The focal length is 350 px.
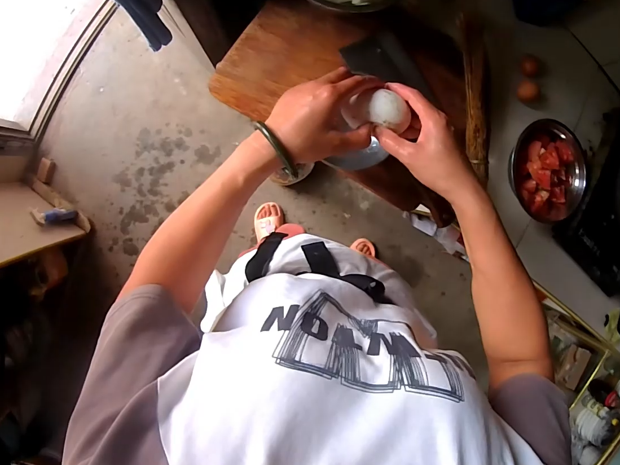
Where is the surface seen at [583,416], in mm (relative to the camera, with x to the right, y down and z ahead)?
(1334, 921, 1141)

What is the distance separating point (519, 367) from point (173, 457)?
1.134 feet

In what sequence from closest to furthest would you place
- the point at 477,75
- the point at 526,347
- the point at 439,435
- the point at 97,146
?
the point at 439,435 → the point at 526,347 → the point at 477,75 → the point at 97,146

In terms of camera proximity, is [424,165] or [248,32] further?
[248,32]

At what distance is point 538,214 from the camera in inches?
21.36

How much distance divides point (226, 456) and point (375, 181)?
0.434m

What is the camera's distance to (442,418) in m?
0.186

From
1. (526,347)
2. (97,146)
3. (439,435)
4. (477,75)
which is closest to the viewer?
(439,435)

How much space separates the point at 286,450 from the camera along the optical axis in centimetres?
16.9

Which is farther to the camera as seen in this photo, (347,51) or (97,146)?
(97,146)

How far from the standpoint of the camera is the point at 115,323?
269 millimetres

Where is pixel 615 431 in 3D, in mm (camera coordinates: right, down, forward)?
(1460, 971, 975)

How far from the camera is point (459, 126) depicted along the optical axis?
51.3 centimetres

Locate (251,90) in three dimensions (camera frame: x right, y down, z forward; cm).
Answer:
(-9.4, -21.8, 49.8)

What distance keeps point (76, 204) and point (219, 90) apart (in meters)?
1.244

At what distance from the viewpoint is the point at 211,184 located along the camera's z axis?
32.0 cm

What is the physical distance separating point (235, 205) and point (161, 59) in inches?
50.72

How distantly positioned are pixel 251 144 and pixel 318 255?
7.49 inches

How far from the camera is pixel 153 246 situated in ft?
1.036

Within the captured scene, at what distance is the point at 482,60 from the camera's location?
46.1 centimetres

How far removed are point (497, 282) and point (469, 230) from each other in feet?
0.206

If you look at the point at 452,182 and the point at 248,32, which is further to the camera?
the point at 248,32

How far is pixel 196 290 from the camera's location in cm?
34.5
